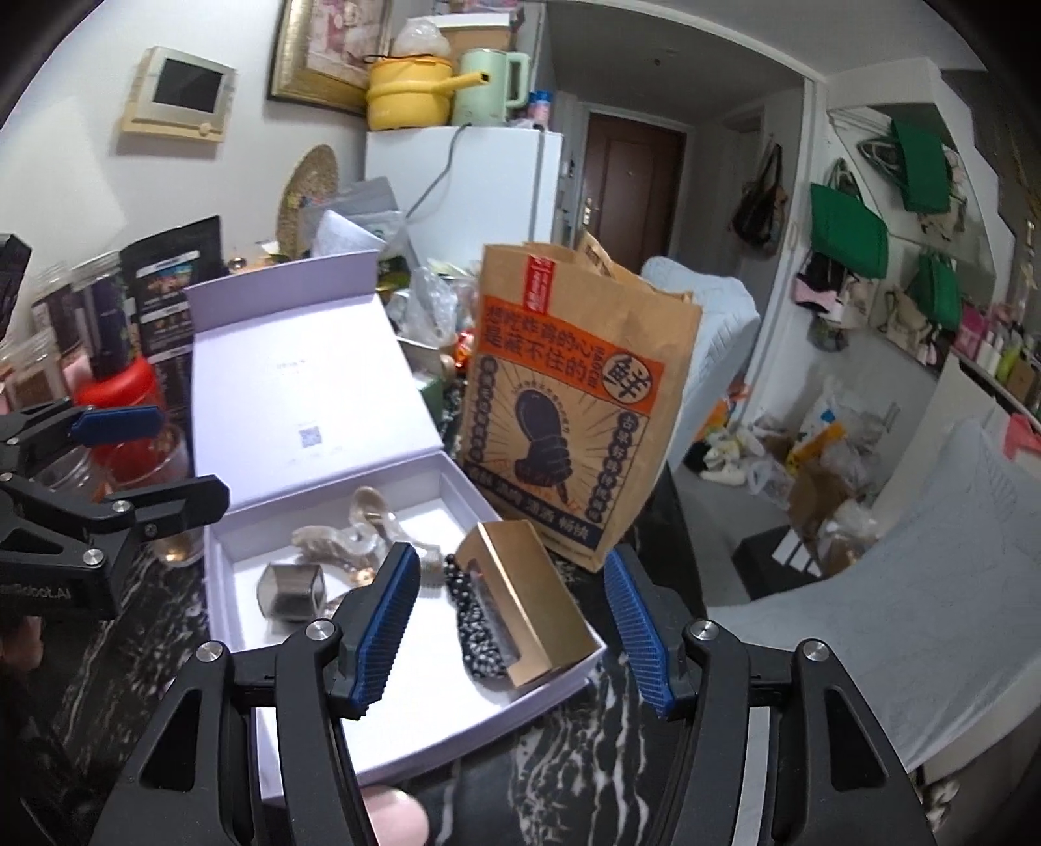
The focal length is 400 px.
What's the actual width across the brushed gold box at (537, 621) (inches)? Approximately 2.0 inches.
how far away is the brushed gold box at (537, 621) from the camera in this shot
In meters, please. Approximately 0.203 meters.
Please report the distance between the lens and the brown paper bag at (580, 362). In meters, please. Approximately 0.255 meters.
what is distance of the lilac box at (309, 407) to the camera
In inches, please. Approximately 12.9 inches.
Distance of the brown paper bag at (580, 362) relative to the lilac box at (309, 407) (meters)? Approximately 0.239 meters.
